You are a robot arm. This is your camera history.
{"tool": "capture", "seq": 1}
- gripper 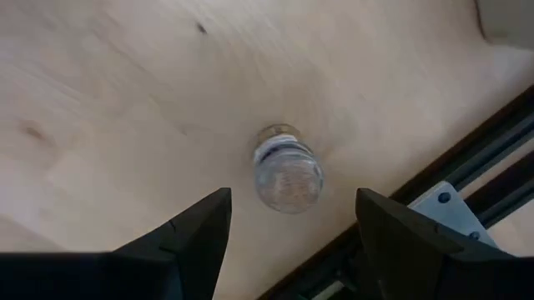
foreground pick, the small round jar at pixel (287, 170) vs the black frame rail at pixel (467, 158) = small round jar
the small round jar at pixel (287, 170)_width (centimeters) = 3.7
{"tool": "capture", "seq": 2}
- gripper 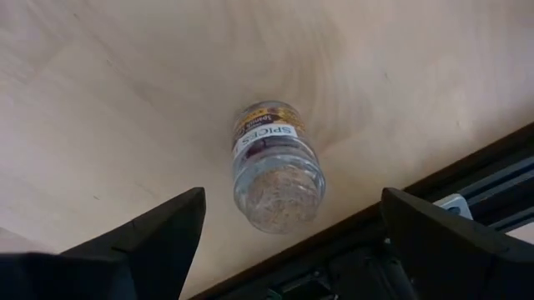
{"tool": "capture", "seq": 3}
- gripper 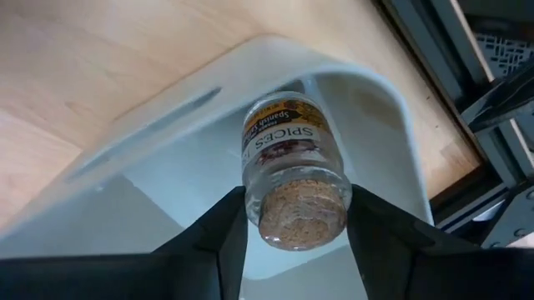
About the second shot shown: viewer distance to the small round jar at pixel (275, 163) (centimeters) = 10.2
